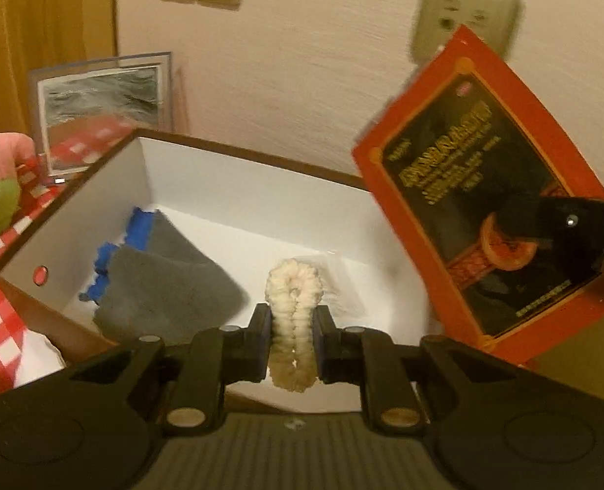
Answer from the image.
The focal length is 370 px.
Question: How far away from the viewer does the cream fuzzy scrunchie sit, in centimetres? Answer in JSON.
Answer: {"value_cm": 15.0}

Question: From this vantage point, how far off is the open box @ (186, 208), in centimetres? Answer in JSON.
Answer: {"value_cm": 45.5}

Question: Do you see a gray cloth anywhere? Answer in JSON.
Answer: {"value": true}

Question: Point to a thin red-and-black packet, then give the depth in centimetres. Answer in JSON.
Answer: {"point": [490, 218], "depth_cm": 16.4}

